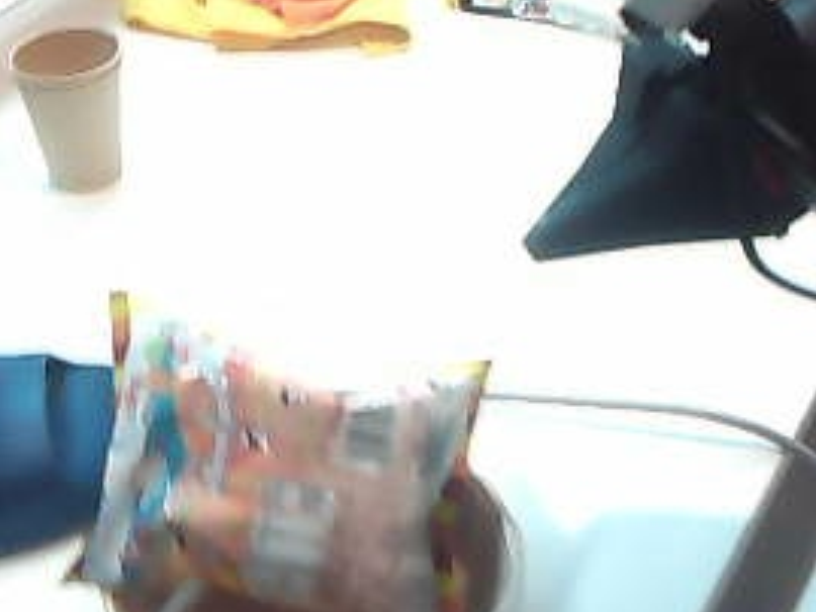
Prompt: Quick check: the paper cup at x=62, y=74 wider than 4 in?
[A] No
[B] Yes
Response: A

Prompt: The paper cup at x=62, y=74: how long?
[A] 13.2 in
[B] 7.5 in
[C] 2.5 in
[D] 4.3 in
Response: D

